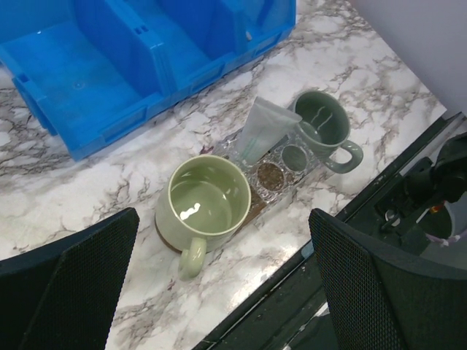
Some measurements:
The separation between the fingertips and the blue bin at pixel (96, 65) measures 0.411 metres.
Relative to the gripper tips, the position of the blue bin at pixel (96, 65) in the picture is higher.
